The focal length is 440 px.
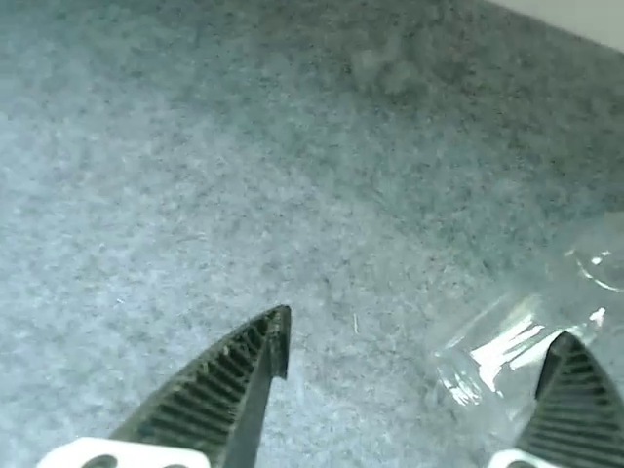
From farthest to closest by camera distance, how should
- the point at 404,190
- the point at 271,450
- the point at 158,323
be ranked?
the point at 404,190 → the point at 158,323 → the point at 271,450

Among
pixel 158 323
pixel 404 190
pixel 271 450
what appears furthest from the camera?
pixel 404 190

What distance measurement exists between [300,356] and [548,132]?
6.54 inches

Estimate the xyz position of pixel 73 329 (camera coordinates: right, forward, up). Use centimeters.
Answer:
(-10.3, 18.2, -3.9)

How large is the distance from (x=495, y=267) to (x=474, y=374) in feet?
0.157

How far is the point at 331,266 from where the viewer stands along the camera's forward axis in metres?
0.193

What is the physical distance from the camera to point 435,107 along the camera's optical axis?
23.3cm

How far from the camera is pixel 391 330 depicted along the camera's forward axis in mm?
180

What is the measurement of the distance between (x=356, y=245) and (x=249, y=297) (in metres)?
0.053

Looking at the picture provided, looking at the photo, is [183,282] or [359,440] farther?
[183,282]

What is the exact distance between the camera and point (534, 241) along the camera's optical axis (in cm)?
19.7

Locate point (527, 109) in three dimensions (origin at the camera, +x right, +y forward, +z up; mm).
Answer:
(106, 230, 65)

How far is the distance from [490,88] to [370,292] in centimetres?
13.5

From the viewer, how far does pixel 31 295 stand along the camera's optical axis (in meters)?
0.189

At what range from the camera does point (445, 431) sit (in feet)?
0.534

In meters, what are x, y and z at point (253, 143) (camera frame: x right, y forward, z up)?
(-0.036, 0.225, 0.046)

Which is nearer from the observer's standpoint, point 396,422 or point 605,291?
point 396,422

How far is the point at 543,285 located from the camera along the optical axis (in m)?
0.188

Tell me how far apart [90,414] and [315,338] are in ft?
0.294

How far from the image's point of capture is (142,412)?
84 mm

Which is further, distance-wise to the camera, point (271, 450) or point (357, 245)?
point (357, 245)

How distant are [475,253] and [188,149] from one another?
0.148m

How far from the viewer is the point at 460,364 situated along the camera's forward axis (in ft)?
0.570
